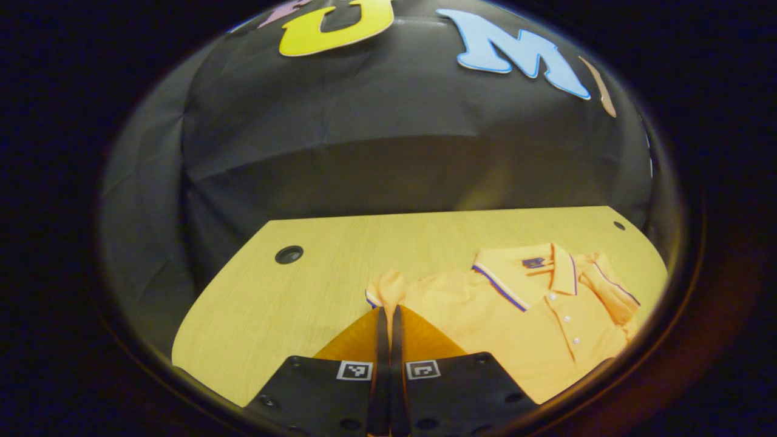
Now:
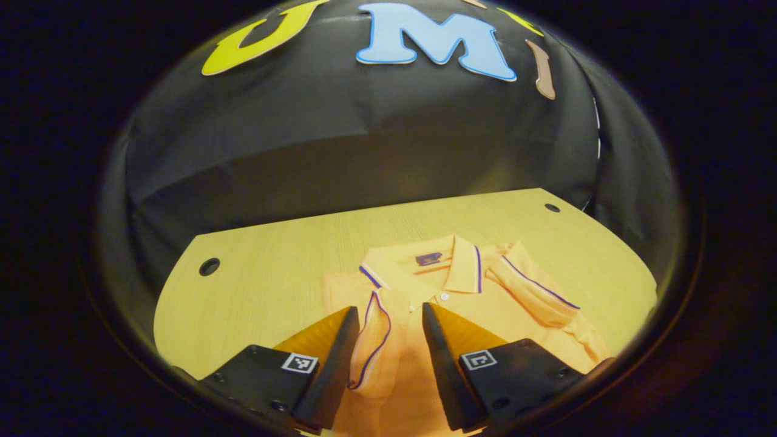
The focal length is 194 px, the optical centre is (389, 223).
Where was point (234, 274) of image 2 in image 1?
[320, 264]
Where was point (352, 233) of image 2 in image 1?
[458, 233]
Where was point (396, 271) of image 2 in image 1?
[511, 272]
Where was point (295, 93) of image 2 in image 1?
[400, 85]
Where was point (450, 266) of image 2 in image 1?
[554, 270]
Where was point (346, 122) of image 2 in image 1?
[454, 122]
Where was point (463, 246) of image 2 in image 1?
[561, 253]
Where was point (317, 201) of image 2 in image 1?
[416, 198]
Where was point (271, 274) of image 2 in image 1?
[372, 268]
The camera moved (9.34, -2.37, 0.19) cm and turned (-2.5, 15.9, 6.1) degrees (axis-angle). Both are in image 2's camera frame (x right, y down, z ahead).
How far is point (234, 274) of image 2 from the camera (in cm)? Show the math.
Same point in image 1: (320, 264)
Lens distortion: too large to triangulate
Estimated depth ≈ 24.1 cm
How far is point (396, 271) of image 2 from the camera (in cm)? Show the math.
Same point in image 1: (511, 272)
Lens distortion: too large to triangulate
Estimated depth ≈ 24.8 cm
